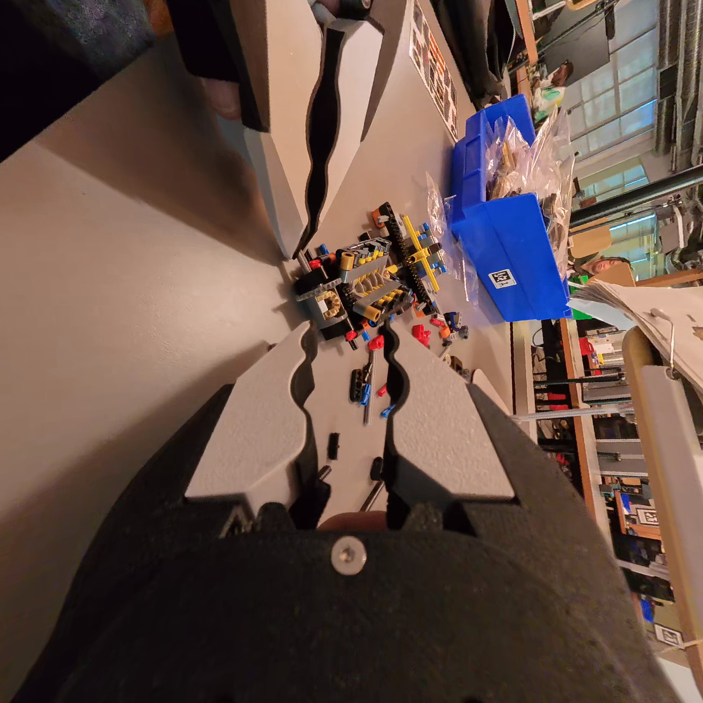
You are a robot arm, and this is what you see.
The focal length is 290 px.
> With the surface at (395, 255) as zero, what's the depth of the surface at (535, 77)?
Around 123.2 inches
> The surface at (517, 488) or the surface at (163, 119): which one is farther away from the camera?
The surface at (163, 119)
> For this image, is the camera closer to the surface at (22, 170) or not, when compared with the surface at (487, 84)? (Y/N)
Y
